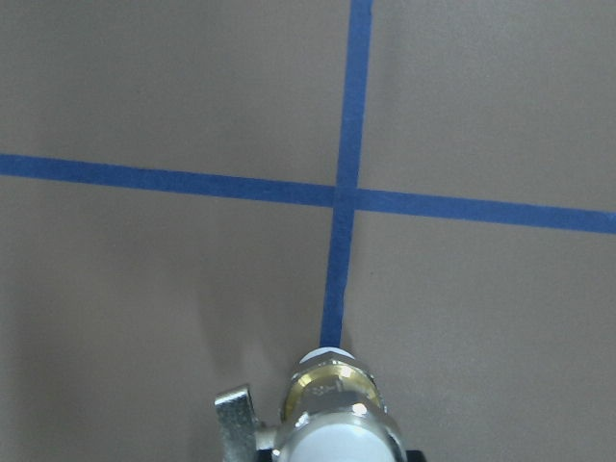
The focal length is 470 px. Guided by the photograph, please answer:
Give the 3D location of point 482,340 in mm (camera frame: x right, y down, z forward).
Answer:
(65, 52, 227)

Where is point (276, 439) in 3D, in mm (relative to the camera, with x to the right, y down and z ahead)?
(-24, 71, 160)

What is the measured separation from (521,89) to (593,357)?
0.438 ft

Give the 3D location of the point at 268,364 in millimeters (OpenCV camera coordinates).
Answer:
(-39, 64, 228)

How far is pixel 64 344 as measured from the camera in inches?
8.93

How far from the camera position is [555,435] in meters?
0.23

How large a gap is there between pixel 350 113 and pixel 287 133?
0.100ft

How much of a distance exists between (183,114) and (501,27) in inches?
5.90

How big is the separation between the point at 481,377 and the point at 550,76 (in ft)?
0.48

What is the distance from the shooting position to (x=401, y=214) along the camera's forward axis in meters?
0.22

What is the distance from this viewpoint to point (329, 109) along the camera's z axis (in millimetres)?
215

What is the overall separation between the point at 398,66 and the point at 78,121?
5.88 inches

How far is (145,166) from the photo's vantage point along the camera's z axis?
21.8 centimetres

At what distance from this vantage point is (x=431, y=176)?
0.22 metres

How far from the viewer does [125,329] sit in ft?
0.74

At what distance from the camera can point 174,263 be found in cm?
22.3

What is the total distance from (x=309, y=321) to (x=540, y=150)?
0.14m

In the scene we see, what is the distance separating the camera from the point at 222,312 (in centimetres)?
22.5
